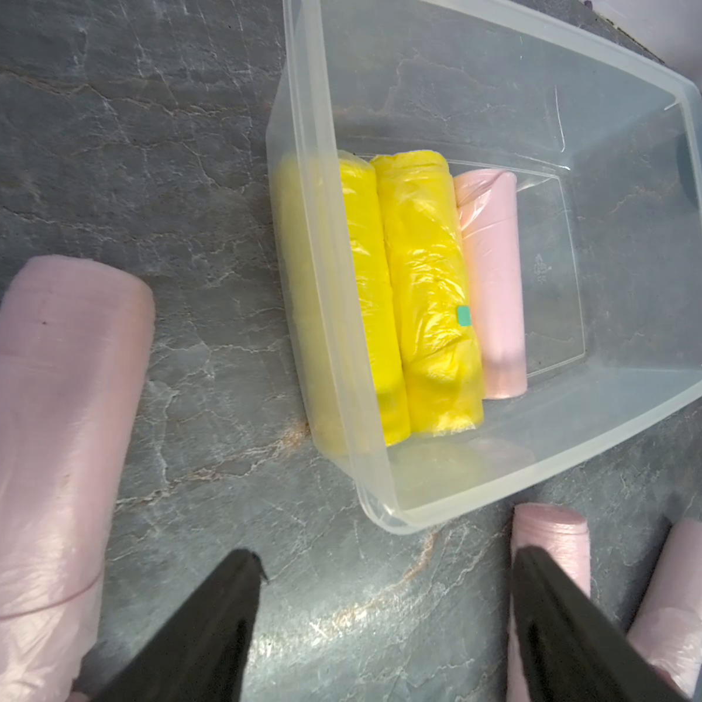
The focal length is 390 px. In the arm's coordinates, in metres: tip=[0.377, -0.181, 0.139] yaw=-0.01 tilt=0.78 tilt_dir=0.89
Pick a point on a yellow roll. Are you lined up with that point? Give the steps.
Yellow roll: at (439, 347)
Spot straight below the gripper: (251, 478)
Gap right in the image ≈ 0.077 m
Gap up in the image ≈ 0.062 m
Image right, in the arm's axes = (cos(yaw), sin(yaw)) = (cos(-0.01), sin(-0.01)) = (1.000, -0.010)
Image up, in the arm's axes = (-sin(yaw), cos(yaw)) = (0.010, 1.000)
Move = gap right · image right + gap up · image up = 0.077 · (1.000, -0.010) + 0.062 · (0.010, 1.000) = (0.078, 0.061) m
New position = tip + move = (0.377, -0.181) + (0.078, 0.061) = (0.455, -0.120) m
Length of the move = √(0.078² + 0.061²) = 0.099 m
Lined up (within 0.02 m)? 0.099 ≥ 0.02, so no
